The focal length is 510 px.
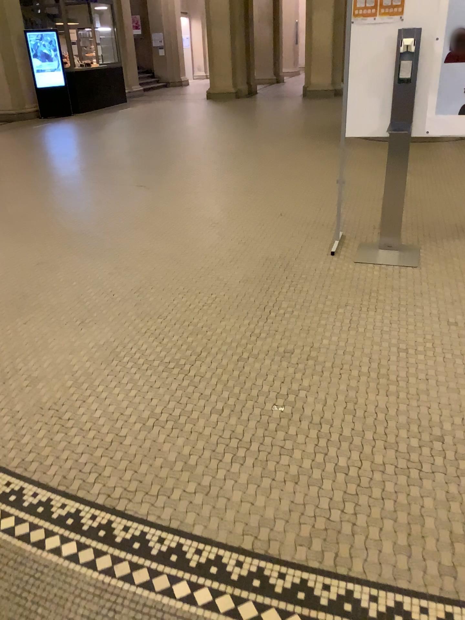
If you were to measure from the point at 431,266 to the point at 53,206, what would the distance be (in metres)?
3.45

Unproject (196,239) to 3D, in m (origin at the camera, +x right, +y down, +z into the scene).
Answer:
(-0.27, -0.48, 3.90)

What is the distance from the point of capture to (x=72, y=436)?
1.97 metres

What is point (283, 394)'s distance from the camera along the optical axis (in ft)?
7.04

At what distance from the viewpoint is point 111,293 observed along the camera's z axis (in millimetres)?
3127

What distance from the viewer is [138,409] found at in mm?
2102

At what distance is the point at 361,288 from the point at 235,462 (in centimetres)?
158

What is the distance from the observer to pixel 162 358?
2441 millimetres

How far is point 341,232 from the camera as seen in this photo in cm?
383

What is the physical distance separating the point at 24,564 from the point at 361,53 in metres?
3.10

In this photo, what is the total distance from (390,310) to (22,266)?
2487mm

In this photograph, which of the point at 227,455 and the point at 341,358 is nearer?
the point at 227,455

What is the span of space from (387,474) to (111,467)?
951 mm

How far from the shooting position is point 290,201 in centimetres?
458

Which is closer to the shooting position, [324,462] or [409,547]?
[409,547]

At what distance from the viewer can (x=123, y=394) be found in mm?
2195

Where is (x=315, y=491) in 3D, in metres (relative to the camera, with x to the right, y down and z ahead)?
(0.27, 0.61, 1.67)

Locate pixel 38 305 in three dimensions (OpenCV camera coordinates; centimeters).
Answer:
(-113, 1, 302)

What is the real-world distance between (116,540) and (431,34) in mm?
3135

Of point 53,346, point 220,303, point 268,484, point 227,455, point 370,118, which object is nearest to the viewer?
point 268,484

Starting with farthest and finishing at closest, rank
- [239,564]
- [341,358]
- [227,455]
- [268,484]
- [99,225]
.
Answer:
[99,225], [341,358], [227,455], [268,484], [239,564]

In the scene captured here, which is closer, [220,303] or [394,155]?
[220,303]

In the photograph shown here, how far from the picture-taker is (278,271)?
3312 mm
